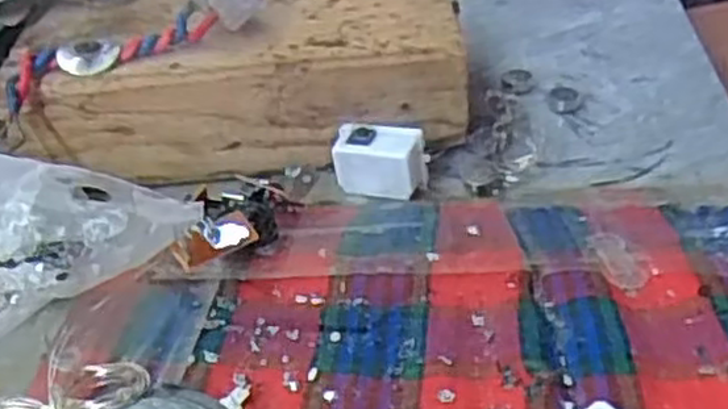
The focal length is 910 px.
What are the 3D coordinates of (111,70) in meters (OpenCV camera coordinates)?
(-0.076, -0.040, 0.272)

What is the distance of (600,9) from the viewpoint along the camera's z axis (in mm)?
393

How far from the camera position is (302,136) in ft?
0.94

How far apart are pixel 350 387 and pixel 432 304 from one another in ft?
0.12

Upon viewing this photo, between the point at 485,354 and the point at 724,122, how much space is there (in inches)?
5.69

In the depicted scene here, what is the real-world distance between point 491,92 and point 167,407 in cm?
17.4

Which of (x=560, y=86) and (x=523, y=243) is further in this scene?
(x=560, y=86)

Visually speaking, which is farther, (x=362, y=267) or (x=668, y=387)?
(x=362, y=267)

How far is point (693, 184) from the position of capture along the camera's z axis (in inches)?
10.97

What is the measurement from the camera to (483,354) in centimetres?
21.9

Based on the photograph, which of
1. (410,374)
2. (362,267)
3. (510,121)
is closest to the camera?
(410,374)

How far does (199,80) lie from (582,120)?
0.428 feet

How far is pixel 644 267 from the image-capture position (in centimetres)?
24.0

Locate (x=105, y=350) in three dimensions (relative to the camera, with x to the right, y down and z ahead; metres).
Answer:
(-0.063, 0.036, 0.222)

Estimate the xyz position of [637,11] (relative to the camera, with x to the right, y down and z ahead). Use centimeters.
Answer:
(11.6, -8.2, 39.4)

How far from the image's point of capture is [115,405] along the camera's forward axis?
19.5 cm

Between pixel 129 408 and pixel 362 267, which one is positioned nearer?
pixel 129 408

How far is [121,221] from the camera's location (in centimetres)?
21.9

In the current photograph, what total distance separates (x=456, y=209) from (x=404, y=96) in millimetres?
40

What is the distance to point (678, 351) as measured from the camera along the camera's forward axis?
21.6 centimetres

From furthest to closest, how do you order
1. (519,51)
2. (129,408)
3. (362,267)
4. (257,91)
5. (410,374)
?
(519,51), (257,91), (362,267), (410,374), (129,408)

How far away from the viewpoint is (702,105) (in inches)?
12.68
